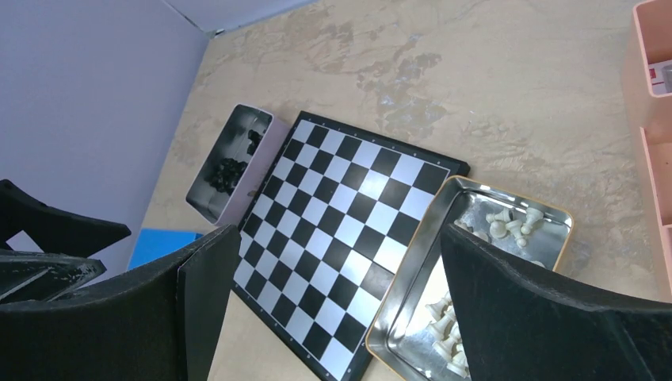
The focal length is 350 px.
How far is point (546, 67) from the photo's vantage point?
1.211 ft

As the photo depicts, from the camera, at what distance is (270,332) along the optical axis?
453mm

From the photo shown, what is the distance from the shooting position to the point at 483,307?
105 millimetres

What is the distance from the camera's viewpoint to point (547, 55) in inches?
14.63

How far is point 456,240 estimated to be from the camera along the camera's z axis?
129mm

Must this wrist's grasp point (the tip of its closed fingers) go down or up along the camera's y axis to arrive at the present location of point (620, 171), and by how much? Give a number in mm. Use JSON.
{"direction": "up", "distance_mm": 37}

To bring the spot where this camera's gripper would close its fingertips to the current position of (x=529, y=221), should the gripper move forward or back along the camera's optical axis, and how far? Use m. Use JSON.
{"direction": "forward", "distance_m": 0.167}

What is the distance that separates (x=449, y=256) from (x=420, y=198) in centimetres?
24.8

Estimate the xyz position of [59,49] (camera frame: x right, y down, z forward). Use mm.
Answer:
(-517, -267, 621)

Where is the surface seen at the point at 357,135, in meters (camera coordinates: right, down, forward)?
(0.020, -0.081, 0.458)

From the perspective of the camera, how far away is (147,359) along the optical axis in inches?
3.14

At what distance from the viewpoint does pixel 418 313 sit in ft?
1.157

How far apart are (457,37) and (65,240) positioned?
1.659 ft

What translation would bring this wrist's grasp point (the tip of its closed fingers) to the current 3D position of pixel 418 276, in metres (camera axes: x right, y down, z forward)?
(0.082, 0.070, 0.215)

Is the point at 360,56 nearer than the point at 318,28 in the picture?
Yes

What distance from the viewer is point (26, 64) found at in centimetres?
58.6

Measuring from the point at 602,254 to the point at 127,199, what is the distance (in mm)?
798

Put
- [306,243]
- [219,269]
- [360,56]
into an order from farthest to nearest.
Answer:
[360,56] → [306,243] → [219,269]

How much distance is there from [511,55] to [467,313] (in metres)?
0.376

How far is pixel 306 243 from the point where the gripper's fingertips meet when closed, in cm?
30.4

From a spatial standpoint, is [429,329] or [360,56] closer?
[429,329]

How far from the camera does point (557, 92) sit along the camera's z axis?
0.354m

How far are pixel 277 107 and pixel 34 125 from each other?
0.428 metres

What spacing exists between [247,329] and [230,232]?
38.8 cm

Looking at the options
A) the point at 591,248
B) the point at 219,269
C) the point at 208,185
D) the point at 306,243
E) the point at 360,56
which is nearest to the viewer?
the point at 219,269

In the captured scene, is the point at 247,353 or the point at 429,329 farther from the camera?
the point at 247,353

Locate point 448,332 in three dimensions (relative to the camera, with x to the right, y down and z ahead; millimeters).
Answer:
(101, 130, 326)
